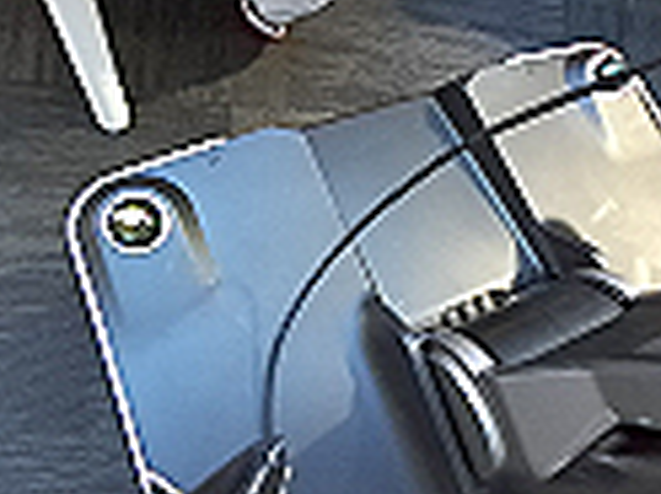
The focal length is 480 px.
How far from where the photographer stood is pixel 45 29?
68.5 cm

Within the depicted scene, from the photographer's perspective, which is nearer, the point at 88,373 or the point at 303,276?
the point at 303,276

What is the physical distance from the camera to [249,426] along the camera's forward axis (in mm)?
377

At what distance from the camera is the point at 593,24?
883 mm

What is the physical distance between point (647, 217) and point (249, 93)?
22.04 inches

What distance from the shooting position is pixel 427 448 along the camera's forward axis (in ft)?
1.250

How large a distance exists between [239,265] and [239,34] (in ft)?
1.601

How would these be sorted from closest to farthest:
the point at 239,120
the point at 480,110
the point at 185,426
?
the point at 185,426, the point at 480,110, the point at 239,120

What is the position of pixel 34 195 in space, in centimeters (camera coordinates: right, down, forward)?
(-39.2, -6.8, 65.0)

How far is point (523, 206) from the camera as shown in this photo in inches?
19.40

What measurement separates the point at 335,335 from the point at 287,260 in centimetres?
7.8

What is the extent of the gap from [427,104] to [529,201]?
15.1 centimetres

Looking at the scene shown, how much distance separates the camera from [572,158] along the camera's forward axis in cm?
51.8

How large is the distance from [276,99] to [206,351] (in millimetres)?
483

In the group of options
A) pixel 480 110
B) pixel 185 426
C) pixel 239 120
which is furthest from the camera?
pixel 239 120

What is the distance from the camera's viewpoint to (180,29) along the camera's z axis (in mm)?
735

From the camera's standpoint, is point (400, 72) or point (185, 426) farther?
point (400, 72)

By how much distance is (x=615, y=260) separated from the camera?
48.8cm

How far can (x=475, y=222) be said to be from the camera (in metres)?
0.495

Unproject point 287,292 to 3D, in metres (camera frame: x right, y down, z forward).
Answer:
(-0.037, 0.039, 0.415)

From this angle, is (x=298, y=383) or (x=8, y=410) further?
(x=8, y=410)

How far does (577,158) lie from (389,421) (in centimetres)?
35.0

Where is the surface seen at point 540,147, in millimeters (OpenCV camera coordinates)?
(225, -107, 513)
